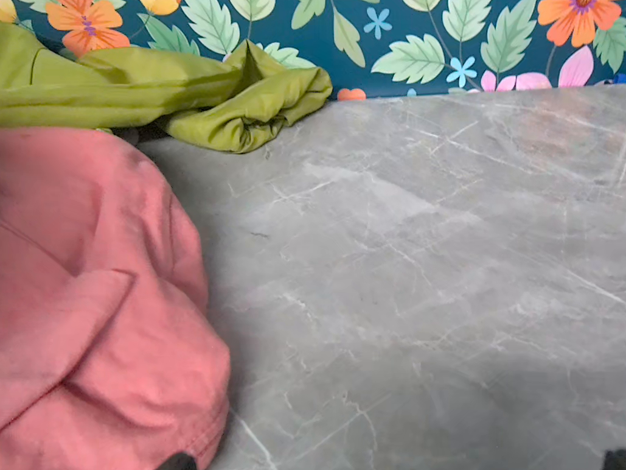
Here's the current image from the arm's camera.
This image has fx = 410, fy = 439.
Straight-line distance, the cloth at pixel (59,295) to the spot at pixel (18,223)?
Approximately 0.051 metres

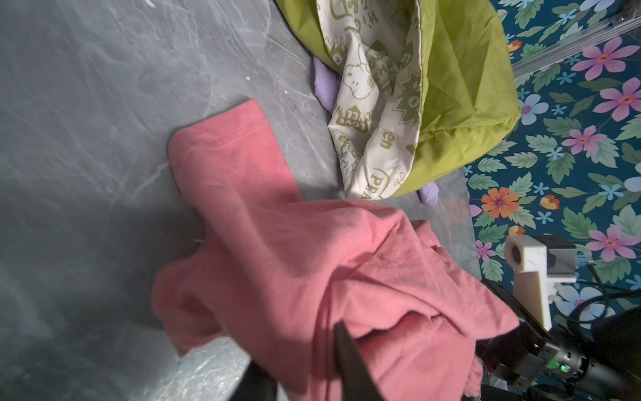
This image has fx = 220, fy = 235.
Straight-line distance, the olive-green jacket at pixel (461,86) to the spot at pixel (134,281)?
Approximately 0.298 metres

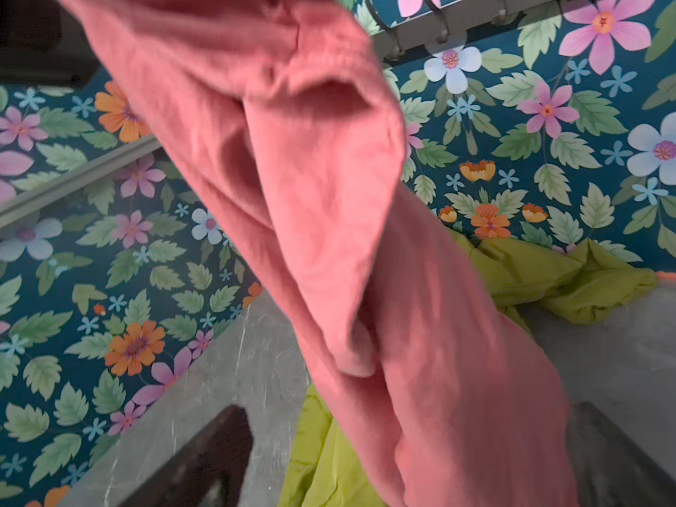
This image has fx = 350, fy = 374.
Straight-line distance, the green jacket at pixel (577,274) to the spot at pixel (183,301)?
Approximately 0.802 metres

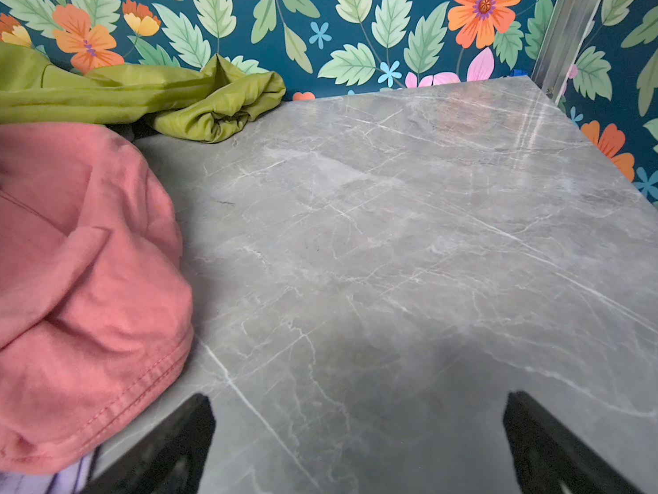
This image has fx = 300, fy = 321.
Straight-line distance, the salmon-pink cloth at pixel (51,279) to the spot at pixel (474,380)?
Approximately 0.248 metres

